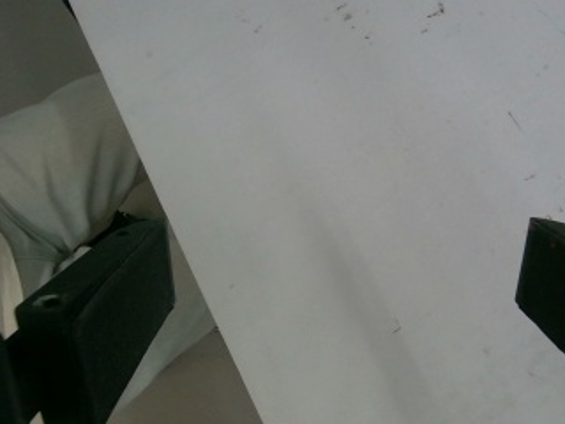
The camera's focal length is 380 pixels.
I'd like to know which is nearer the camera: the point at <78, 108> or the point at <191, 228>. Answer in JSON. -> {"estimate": "point at <191, 228>"}
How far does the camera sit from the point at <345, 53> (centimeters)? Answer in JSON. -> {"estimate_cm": 27.1}
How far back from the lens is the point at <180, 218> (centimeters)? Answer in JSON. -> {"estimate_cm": 26.7}
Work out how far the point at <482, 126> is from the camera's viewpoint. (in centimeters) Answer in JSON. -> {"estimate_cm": 24.4}
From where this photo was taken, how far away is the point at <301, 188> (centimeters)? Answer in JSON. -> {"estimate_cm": 25.7}
